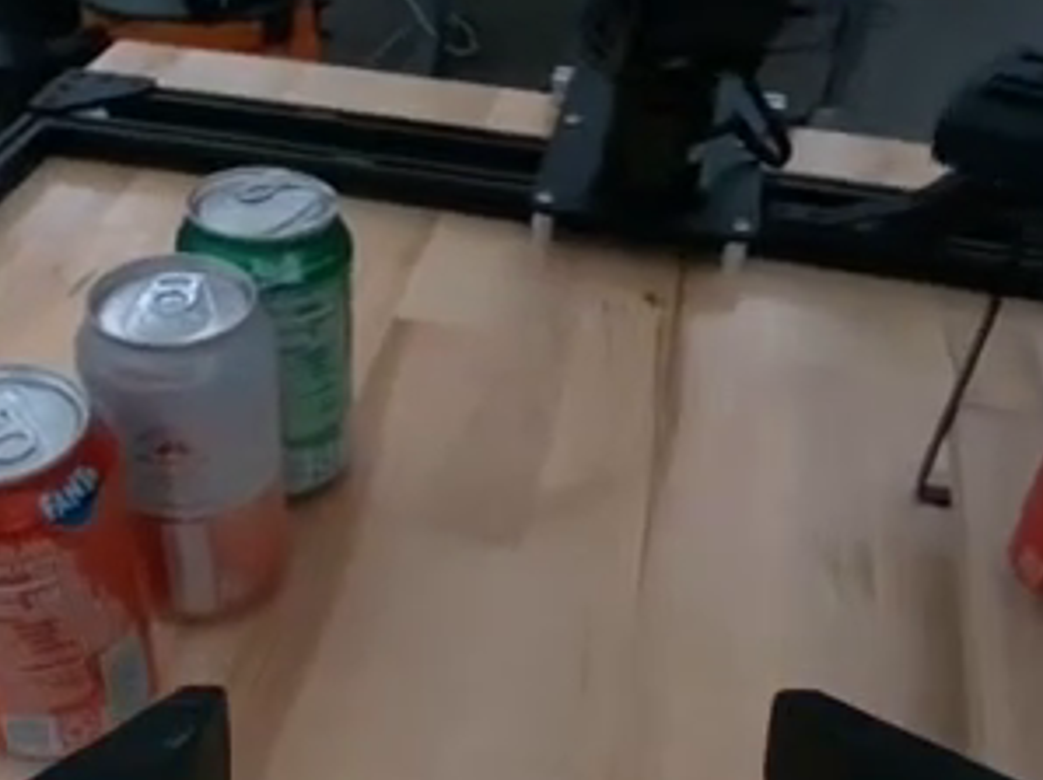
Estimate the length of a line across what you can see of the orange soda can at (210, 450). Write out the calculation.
Actual span: about 12.9 cm
Endpoints: (148, 261), (259, 599)
Span in the image = sqrt((259 - 148)^2 + (599 - 261)^2) = 356 px
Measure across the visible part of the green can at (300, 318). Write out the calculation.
Actual span: about 10.8 cm
Endpoints: (233, 170), (349, 425)
Span in the image = sqrt((349 - 233)^2 + (425 - 170)^2) = 280 px
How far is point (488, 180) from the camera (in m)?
0.655
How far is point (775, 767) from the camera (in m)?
0.107
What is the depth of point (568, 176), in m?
0.637
